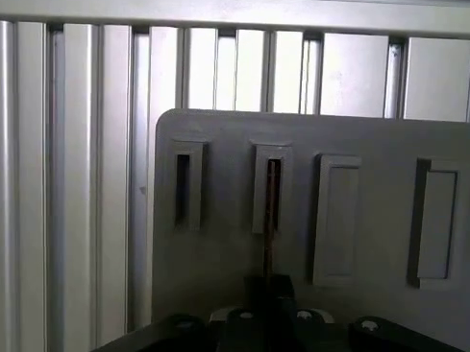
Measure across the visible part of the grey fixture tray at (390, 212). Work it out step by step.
Real size ≈ 9.5 cm
Edges: (346, 321), (356, 118)
Size in pixels = √((356 − 346)² + (321 − 118)²) = 203 px
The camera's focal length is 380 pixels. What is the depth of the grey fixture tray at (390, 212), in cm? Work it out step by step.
Distance from the camera = focal length × real size / size in pixels = 380 × 9.5 / 203 = 17.8 cm
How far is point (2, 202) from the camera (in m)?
0.181
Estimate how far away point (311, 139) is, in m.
0.169
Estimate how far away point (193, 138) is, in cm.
16.7
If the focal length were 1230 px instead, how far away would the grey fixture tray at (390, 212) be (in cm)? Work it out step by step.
Distance from the camera = focal length × real size / size in pixels = 1230 × 9.5 / 203 = 57.6 cm
